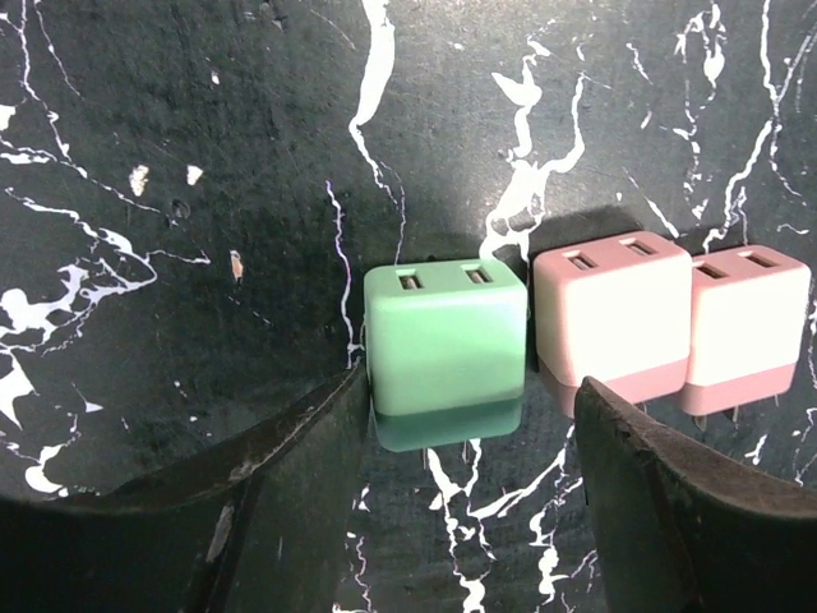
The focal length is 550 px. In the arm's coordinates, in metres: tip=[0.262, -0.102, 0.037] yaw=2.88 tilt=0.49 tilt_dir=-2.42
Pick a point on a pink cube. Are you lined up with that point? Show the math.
Pink cube: at (751, 281)
Spot straight below the gripper: (467, 377)
Offset right in the picture: about 0.085 m
Offset up in the picture: about 0.020 m
Picture right, in the arm's axes = (cos(yaw), sin(yaw)) = (cos(2.88), sin(2.88)) = (-0.966, 0.259)
Picture up, in the arm's axes = (-sin(yaw), cos(yaw)) = (-0.259, -0.966)
Move = offset right * picture right + offset up * picture up = 0.085 * (-0.966, 0.259) + 0.020 * (-0.259, -0.966) = (-0.087, 0.003) m
Goal = tip + move = (0.262, -0.102) + (-0.087, 0.003) = (0.175, -0.099) m
Distance to move = sqrt((-0.087)^2 + 0.003^2) = 0.087 m
Lined up (within 0.02 m)? 0.087 >= 0.02, so no
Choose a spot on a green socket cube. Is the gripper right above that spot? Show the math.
Green socket cube: at (447, 307)
Spot straight below the gripper: (467, 377)
Offset right in the picture: about -0.005 m
Offset up in the picture: about 0.023 m
Picture right, in the arm's axes = (cos(yaw), sin(yaw)) = (cos(2.88), sin(2.88)) = (-0.966, 0.259)
Picture up, in the arm's axes = (-sin(yaw), cos(yaw)) = (-0.259, -0.966)
Move = offset right * picture right + offset up * picture up = -0.005 * (-0.966, 0.259) + 0.023 * (-0.259, -0.966) = (-0.001, -0.024) m
Goal = tip + move = (0.262, -0.102) + (-0.001, -0.024) = (0.261, -0.126) m
Distance to move = sqrt((-0.001)^2 + (-0.024)^2) = 0.024 m
Lined up (within 0.02 m)? 0.024 >= 0.02, so no
